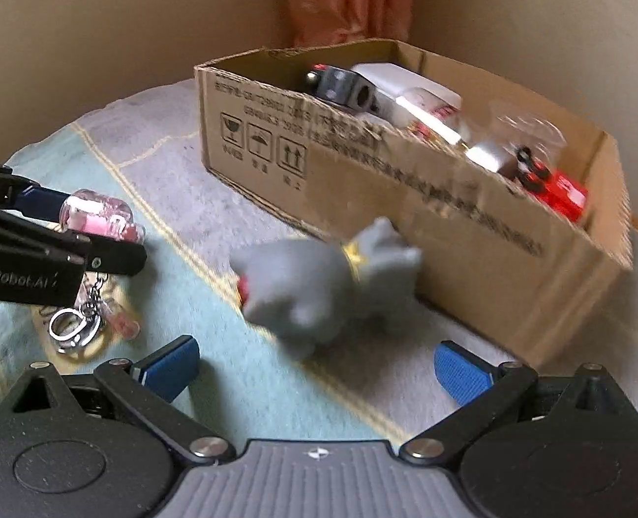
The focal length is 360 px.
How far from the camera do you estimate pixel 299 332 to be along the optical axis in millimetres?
132

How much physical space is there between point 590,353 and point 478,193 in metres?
0.133

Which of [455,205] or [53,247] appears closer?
[53,247]

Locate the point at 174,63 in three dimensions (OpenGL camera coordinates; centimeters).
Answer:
(-25.5, 34.6, -54.8)

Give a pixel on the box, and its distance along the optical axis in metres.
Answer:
[454, 213], 0.143 metres

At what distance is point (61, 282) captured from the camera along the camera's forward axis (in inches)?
4.25

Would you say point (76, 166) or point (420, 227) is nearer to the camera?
point (420, 227)

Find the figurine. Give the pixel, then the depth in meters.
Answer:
(325, 282), 0.137 meters

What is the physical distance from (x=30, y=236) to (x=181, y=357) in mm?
74

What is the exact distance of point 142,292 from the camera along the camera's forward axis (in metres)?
0.174

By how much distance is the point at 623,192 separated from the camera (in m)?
0.149

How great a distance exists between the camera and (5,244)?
0.304 ft

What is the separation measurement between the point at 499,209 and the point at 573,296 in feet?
0.158

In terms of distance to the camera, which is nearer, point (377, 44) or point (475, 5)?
point (377, 44)

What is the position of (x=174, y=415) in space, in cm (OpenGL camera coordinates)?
(-3.0, -3.2, -6.7)

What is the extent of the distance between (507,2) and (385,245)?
828 mm

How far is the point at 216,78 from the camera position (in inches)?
7.50

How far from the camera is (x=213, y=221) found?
0.215 meters

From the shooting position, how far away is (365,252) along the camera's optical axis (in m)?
0.150
